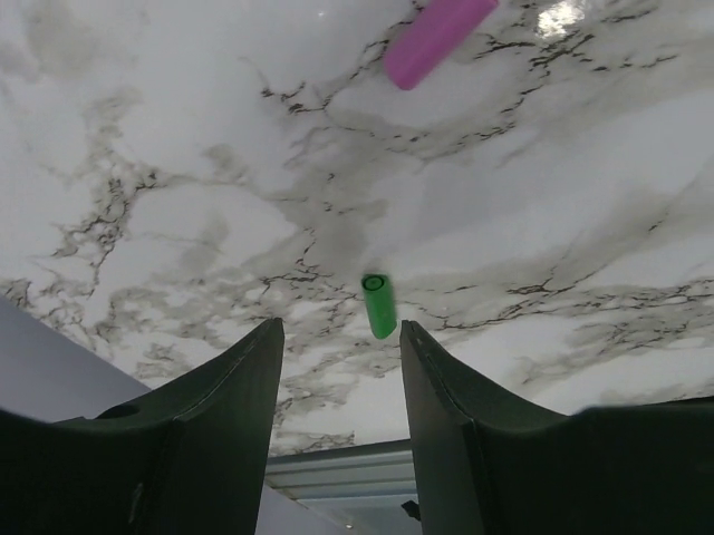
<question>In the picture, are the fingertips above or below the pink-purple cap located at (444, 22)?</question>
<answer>below</answer>
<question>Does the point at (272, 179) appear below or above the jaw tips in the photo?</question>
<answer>above</answer>
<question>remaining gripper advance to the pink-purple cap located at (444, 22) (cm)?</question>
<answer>4 cm</answer>
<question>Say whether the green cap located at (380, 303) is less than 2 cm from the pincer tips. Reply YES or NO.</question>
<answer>NO</answer>
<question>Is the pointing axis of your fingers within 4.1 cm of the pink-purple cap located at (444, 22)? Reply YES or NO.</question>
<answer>NO</answer>
